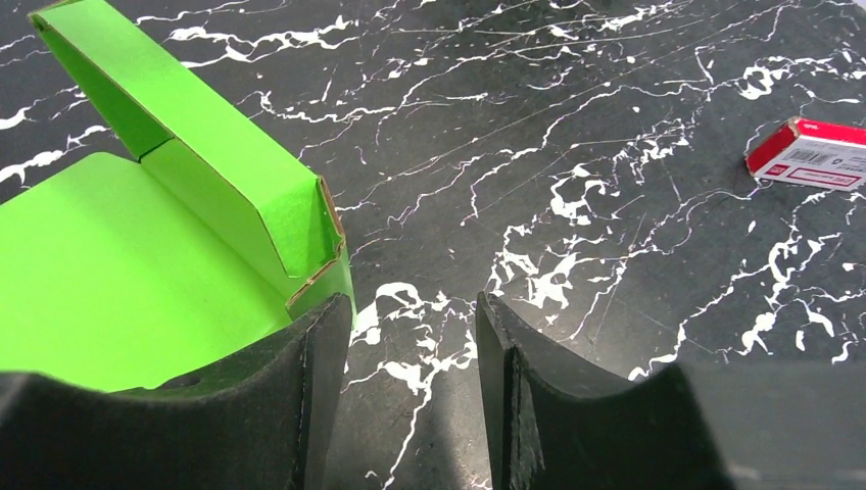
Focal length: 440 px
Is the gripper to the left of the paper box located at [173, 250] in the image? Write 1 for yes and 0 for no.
0
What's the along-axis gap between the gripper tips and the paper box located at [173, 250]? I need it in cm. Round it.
5 cm in the pointing direction.
